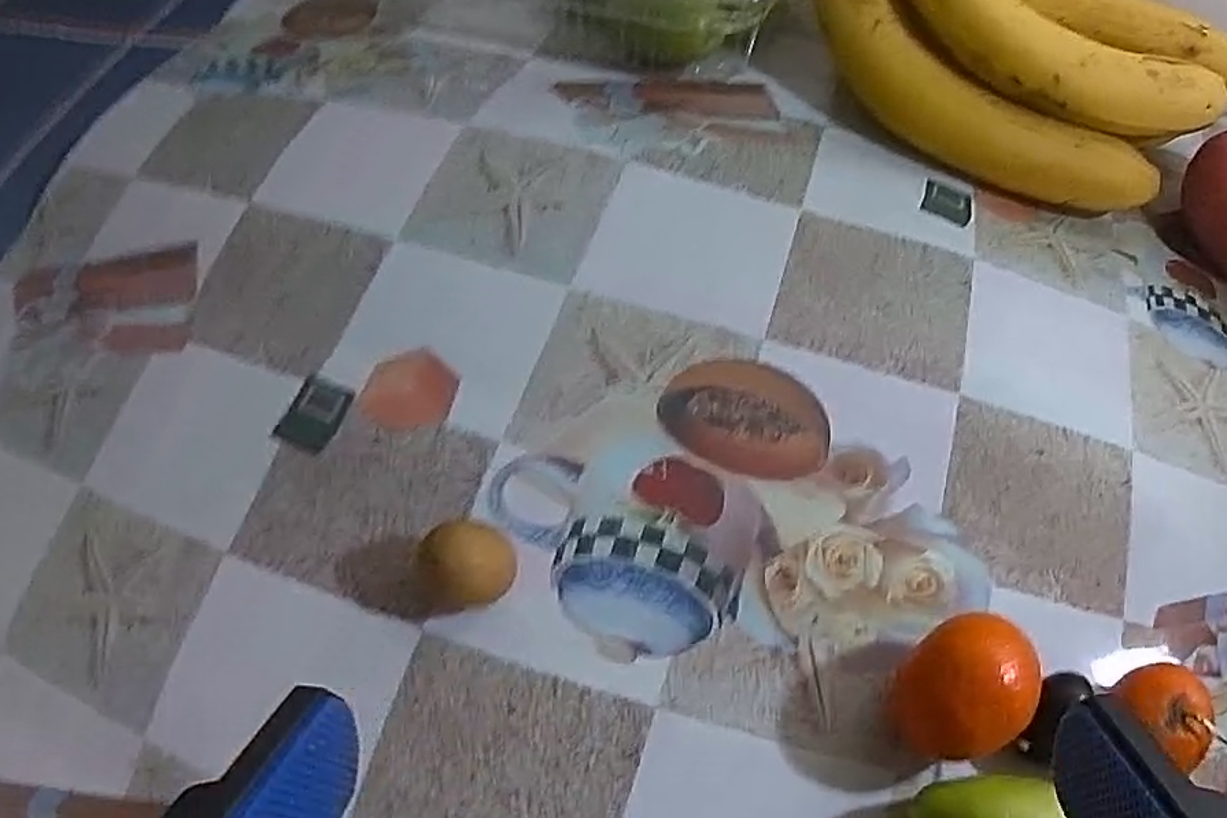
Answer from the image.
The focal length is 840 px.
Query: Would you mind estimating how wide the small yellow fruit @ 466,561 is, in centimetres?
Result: 2.6 centimetres.
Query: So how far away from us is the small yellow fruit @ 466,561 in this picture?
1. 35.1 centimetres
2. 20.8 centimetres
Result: 2. 20.8 centimetres
